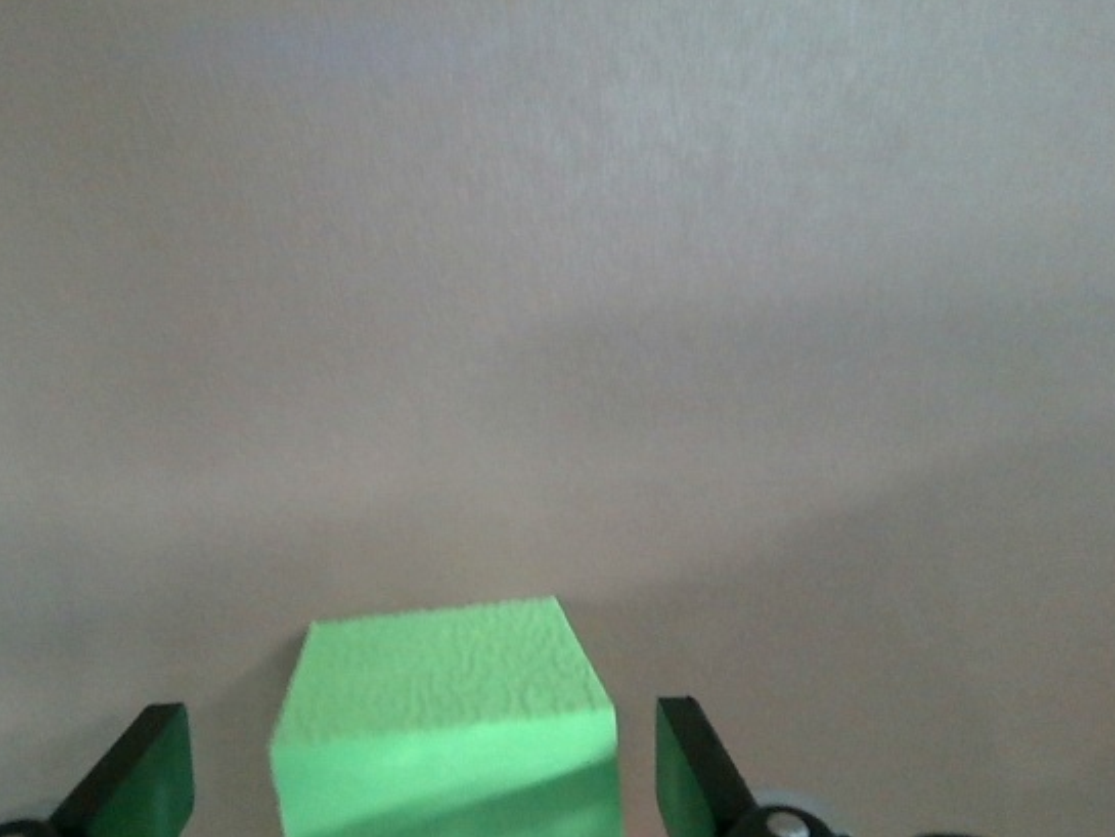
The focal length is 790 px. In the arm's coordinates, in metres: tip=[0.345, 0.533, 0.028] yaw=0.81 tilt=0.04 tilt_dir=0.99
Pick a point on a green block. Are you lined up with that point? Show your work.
Green block: at (442, 750)
Going straight down, the gripper lands at: (427, 710)
Gap right in the picture ≈ 0.003 m
Gap up in the picture ≈ 0.007 m (measured parallel to the ground, though from here the point appears below the landing spot)
Picture right, in the arm's axes = (cos(yaw), sin(yaw)) = (cos(0.81), sin(0.81)) = (0.689, 0.724)
Picture up, in the arm's axes = (-sin(yaw), cos(yaw)) = (-0.724, 0.689)
Move = gap right × picture right + gap up × picture up = 0.003 × (0.689, 0.724) + 0.007 × (-0.724, 0.689) = (-0.003, 0.007) m
New position = tip + move = (0.345, 0.533) + (-0.003, 0.007) = (0.342, 0.540) m
Distance to move = √((-0.003)² + 0.007²) = 0.008 m
Lined up (within 0.02 m)? 0.008 < 0.02, so yes
